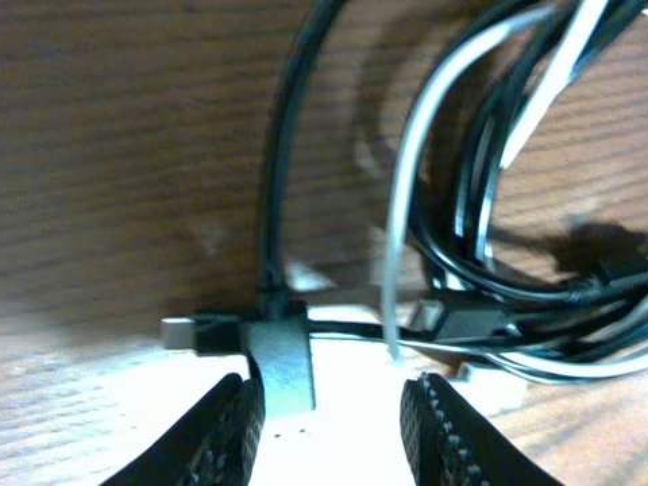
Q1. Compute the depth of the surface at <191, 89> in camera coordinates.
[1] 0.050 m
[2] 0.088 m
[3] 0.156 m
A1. 2

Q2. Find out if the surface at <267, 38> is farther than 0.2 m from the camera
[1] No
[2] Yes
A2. 1

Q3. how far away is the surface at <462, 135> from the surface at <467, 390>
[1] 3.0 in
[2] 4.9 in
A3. 1

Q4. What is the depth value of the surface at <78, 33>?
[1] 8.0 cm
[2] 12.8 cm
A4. 1

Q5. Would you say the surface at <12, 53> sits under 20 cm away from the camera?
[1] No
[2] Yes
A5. 2

